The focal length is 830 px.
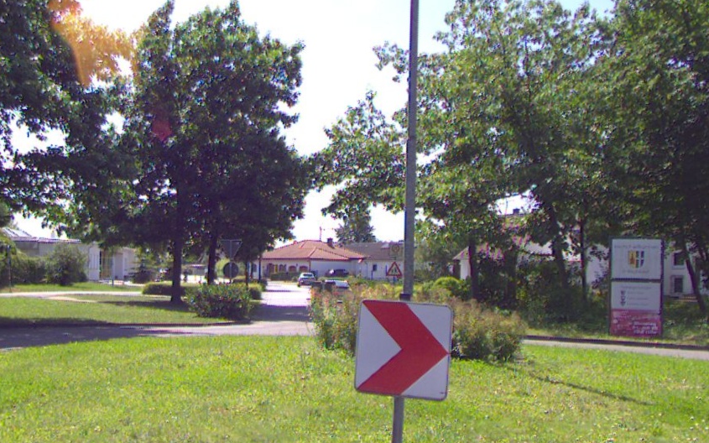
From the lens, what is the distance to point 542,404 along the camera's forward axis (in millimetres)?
7848

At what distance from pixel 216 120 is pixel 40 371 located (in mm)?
25297

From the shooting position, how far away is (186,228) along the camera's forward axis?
4048 cm

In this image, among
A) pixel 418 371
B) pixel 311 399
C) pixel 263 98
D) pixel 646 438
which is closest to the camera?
pixel 418 371

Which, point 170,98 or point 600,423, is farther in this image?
point 170,98

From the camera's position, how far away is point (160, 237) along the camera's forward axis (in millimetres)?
40594

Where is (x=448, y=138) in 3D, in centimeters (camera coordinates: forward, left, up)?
(3526, -363, 322)

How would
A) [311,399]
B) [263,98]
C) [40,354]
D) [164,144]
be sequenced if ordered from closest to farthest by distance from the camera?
[311,399] < [40,354] < [164,144] < [263,98]

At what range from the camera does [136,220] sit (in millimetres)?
33914

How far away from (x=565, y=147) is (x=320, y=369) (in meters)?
24.7

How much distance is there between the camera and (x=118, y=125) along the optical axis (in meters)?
35.4

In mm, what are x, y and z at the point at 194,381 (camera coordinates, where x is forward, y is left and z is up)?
(8027, 1587, -1526)

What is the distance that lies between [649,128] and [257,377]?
2172cm

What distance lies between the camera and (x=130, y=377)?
328 inches

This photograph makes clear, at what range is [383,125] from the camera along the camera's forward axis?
36.5m

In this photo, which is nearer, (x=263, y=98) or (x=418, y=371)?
(x=418, y=371)

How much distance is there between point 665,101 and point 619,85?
318 centimetres

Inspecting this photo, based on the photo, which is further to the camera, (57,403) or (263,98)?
(263,98)

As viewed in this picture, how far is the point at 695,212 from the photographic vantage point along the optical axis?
88.3 feet

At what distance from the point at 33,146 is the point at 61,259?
105 feet

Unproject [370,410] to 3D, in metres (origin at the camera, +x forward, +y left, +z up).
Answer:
(7.13, -0.12, -1.54)

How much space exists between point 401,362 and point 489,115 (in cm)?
2859

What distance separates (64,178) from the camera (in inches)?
917
